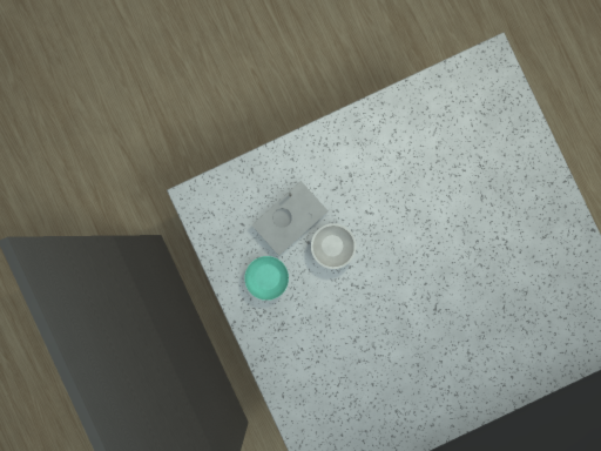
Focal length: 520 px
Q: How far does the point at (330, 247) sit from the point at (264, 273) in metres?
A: Approx. 0.165m
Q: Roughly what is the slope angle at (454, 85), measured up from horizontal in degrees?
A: Approx. 0 degrees
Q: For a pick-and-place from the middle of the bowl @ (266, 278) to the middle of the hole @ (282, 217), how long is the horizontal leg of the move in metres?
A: Approx. 0.141m
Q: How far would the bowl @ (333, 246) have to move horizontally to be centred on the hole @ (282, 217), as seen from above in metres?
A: Approx. 0.133m
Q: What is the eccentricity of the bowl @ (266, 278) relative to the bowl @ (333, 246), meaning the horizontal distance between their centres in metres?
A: Approx. 0.167m
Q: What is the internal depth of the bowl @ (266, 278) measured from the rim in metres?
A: Approx. 0.031m
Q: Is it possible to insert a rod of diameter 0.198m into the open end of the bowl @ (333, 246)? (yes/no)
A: No
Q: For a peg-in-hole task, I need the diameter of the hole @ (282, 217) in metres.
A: Approx. 0.045m
